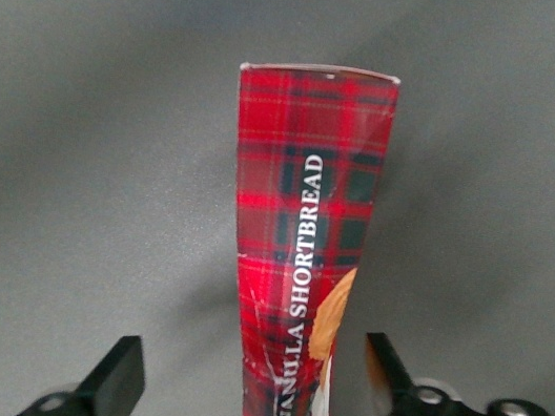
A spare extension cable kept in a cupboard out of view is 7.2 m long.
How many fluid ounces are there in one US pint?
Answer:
There are 16 US fluid ounces in one US pint.
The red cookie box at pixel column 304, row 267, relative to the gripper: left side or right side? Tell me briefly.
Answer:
I'm going with right.
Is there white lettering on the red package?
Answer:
Yes, the red package has white lettering on it.
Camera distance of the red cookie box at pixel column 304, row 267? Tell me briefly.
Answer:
Looks like 102 mm.
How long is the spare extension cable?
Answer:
7.2 m
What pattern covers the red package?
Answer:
Plaid
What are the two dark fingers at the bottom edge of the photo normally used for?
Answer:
Gripping
